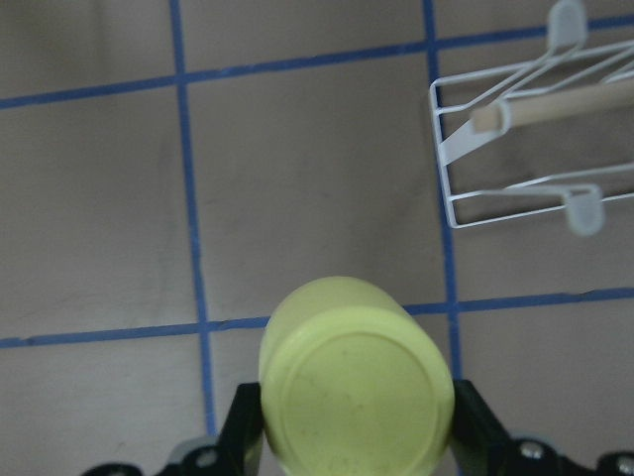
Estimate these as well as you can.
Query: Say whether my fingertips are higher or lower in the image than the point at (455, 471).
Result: In the image, the fingertips appear higher than the point at (455, 471).
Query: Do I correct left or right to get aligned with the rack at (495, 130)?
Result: With the gripper as reference, the rack at (495, 130) sits to the right.
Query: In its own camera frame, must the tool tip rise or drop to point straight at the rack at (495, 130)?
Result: As shown by the wrist cam, the gripper reaches the rack at (495, 130) in aim by moving up.
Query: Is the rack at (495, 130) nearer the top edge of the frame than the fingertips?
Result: Yes.
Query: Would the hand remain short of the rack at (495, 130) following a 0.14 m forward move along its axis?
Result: no
